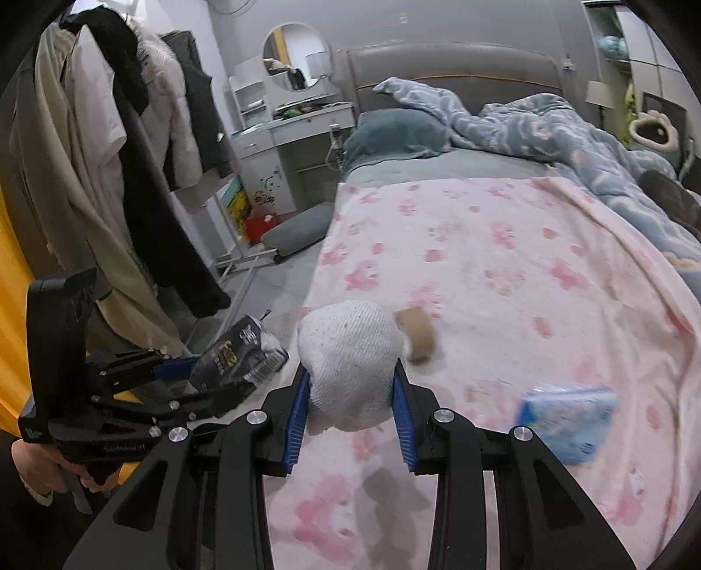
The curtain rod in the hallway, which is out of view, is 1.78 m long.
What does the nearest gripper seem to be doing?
It seems to be picking up or moving a white, cloth-like bundle over the bed.
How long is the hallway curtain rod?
1.78 m
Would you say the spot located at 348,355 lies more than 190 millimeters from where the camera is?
No.
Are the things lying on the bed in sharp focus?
No, the things on the bed look blurry.
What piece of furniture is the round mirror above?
The round mirror is above the white dressing table.
